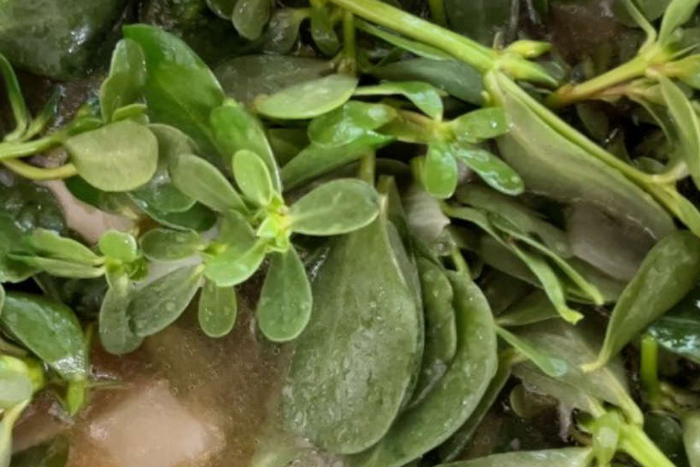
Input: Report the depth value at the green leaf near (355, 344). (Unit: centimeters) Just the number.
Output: 22
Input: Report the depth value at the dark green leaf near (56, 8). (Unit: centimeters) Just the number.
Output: 23
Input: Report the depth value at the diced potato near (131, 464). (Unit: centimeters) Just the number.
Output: 25
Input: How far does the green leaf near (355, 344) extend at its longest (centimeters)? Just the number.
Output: 3
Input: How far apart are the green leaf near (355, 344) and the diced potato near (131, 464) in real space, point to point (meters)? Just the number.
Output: 0.04
